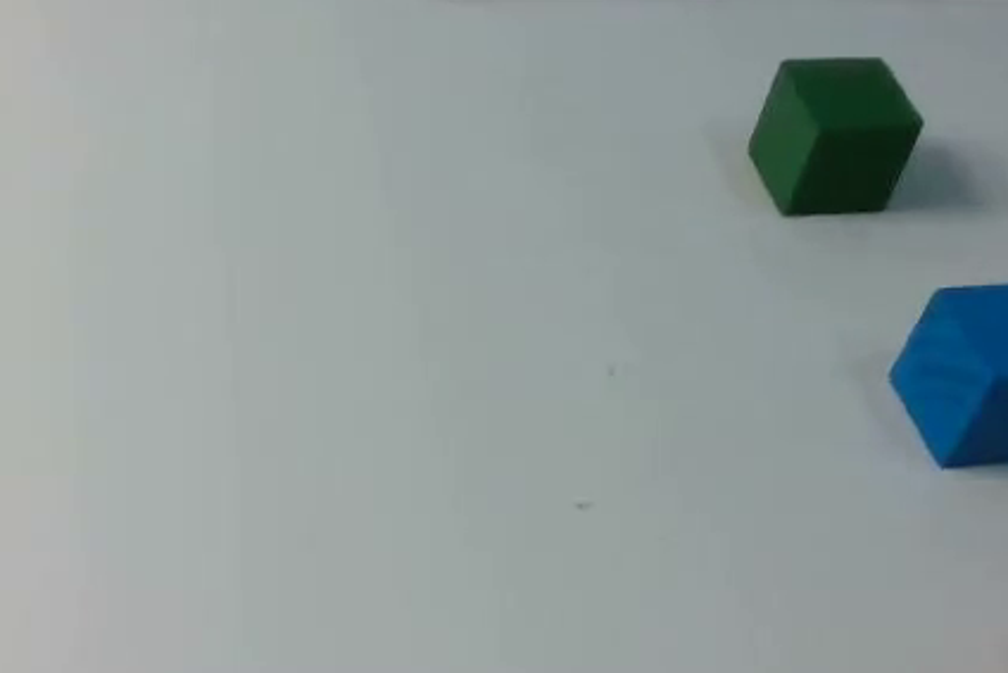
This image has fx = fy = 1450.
Depth to the green cube near (838, 136), please. Measure in cm.
63.6 cm

How long would a straight line from the blue cube near (985, 374) to the green cube near (838, 136) be? Measure in cm.
14.4 cm

what depth is the blue cube near (985, 374) at
Measure in cm.
53.9 cm

